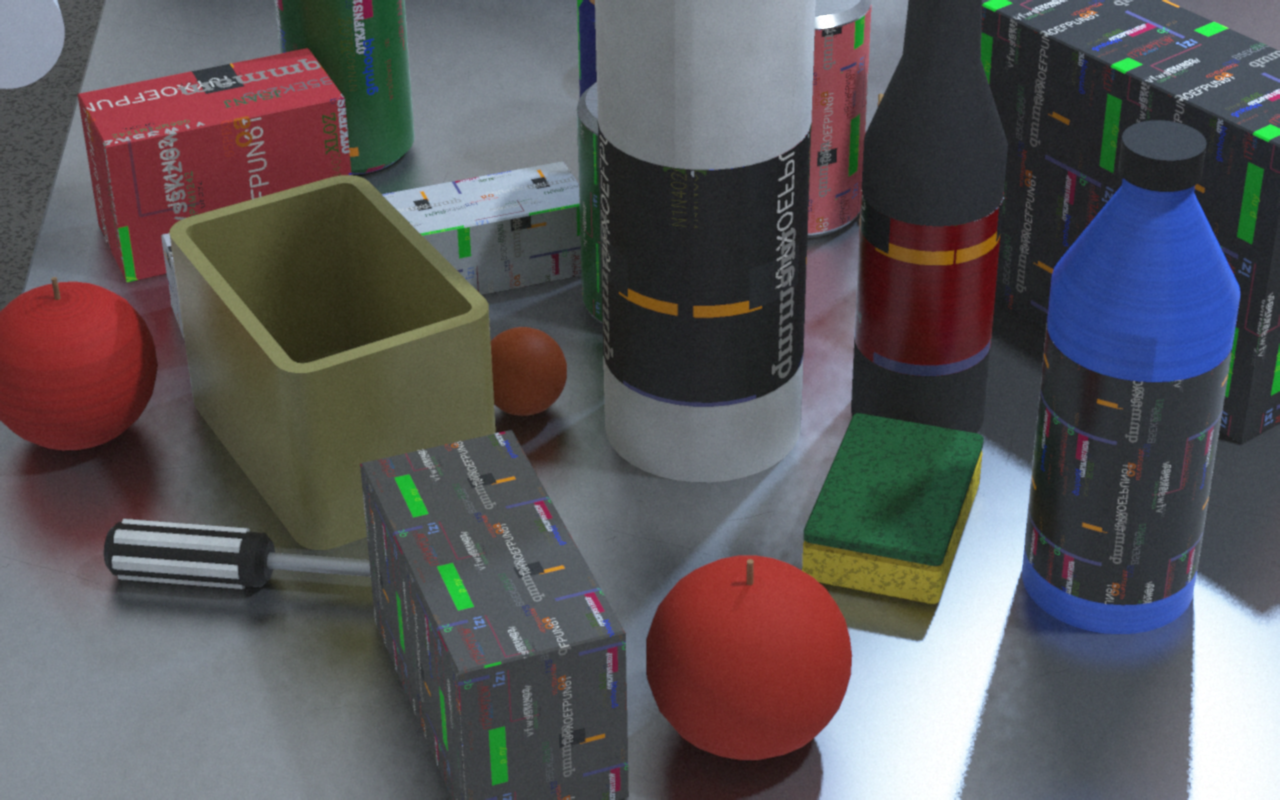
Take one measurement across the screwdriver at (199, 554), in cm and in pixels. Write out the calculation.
Actual size: about 10.9 cm
Edge pixels: (104, 547), (369, 568)
Size in pixels = sqrt((369 - 104)^2 + (568 - 547)^2) = 266 px
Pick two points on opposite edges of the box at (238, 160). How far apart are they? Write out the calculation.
Actual size: about 12.7 cm
Edge pixels: (93, 189), (347, 139)
Size in pixels = sqrt((347 - 93)^2 + (189 - 139)^2) = 259 px
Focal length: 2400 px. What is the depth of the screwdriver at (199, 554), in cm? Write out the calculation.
Distance = focal length * actual size / size in pixels = 2400 * 10.9 / 266 = 98.3 cm
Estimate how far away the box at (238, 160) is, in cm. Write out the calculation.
Distance = focal length * actual size / size in pixels = 2400 * 12.7 / 259 = 117.7 cm
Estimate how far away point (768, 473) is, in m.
1.046
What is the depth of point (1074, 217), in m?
1.092
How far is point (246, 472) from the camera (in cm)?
104.8
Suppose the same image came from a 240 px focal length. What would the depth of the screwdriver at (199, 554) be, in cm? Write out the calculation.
Distance = focal length * actual size / size in pixels = 240 * 10.9 / 266 = 9.8 cm
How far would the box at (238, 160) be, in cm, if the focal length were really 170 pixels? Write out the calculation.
Distance = focal length * actual size / size in pixels = 170 * 12.7 / 259 = 8.3 cm
